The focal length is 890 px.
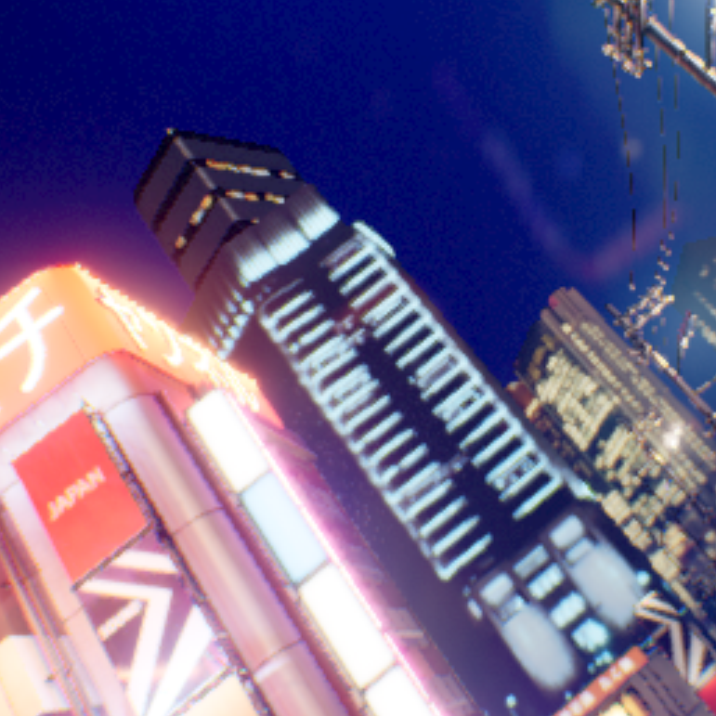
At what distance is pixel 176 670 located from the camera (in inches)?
977

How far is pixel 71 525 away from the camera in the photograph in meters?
27.0

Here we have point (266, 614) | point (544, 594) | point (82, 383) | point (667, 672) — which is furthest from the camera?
point (544, 594)

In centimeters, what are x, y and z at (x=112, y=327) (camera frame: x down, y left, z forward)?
(-112, 770, 3050)

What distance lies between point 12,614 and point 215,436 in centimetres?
730

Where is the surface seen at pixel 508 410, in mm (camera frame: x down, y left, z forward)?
(4616, -13934, 79376)

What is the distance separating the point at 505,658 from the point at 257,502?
51.9 m

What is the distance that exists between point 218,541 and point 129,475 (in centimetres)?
355

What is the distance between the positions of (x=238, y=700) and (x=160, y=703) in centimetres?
211

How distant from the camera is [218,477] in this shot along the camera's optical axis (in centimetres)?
2825

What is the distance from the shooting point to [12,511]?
28818 mm

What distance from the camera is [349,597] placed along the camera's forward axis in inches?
1048

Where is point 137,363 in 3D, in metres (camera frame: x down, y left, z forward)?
(0.06, 6.86, 30.36)

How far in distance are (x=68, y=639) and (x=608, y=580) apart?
5522 cm

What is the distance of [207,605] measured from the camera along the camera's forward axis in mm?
25926

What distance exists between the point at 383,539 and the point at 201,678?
5598 centimetres

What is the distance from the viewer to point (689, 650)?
4570 centimetres

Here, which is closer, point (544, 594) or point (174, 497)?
point (174, 497)

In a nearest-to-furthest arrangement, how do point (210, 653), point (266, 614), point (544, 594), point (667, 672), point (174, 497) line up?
point (210, 653) < point (266, 614) < point (174, 497) < point (667, 672) < point (544, 594)

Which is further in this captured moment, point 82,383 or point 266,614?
point 82,383

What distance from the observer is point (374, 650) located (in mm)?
25961

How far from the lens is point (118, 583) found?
85.5 feet

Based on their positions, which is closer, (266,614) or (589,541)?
(266,614)
